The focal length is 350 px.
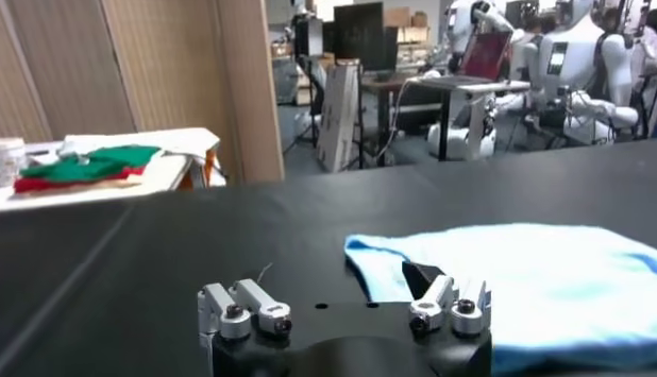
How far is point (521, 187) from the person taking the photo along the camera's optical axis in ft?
1.929

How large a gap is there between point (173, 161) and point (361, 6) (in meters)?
1.695

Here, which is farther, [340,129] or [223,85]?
[340,129]

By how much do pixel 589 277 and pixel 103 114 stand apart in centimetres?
190.1

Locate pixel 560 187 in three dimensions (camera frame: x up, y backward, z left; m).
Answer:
(0.002, -0.580, -0.387)

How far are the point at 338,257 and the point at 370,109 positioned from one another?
2340mm

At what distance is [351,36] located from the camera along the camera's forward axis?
2.147 metres

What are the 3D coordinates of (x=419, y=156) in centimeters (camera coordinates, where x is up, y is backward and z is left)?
(29.4, -324.5, -84.3)

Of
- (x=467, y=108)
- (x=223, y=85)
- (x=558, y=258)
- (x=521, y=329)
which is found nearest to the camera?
(x=521, y=329)

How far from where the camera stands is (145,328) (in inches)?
13.36

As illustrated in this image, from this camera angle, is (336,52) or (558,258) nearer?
(558,258)

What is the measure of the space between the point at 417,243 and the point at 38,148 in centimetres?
113.2

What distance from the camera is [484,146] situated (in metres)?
2.939

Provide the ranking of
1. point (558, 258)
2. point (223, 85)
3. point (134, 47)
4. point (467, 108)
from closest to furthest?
point (558, 258) → point (134, 47) → point (223, 85) → point (467, 108)

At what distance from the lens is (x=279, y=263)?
0.428 meters

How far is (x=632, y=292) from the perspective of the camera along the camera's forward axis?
1.019ft

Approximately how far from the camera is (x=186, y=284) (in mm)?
400

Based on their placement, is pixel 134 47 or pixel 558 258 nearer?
pixel 558 258

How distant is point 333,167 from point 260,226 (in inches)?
90.69

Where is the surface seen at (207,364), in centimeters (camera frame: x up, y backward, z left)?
(-15.1, -29.7, 10.4)

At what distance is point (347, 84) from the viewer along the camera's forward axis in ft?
8.043

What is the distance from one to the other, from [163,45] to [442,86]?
1370 millimetres

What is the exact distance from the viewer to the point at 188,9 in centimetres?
161.5
